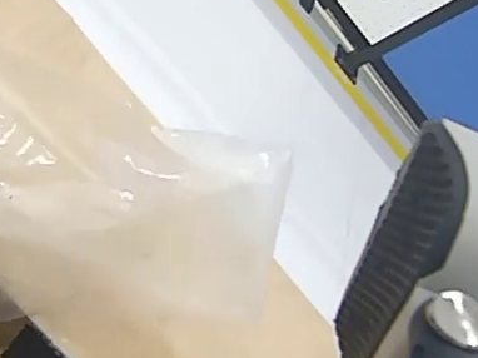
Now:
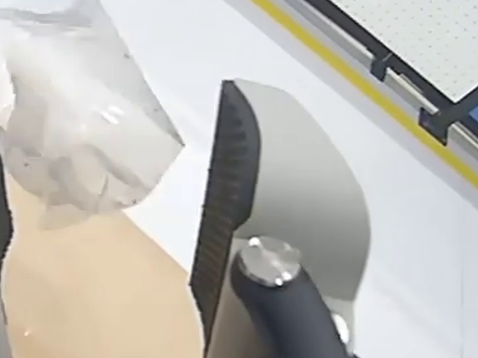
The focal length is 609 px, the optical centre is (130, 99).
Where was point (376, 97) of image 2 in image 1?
[301, 27]
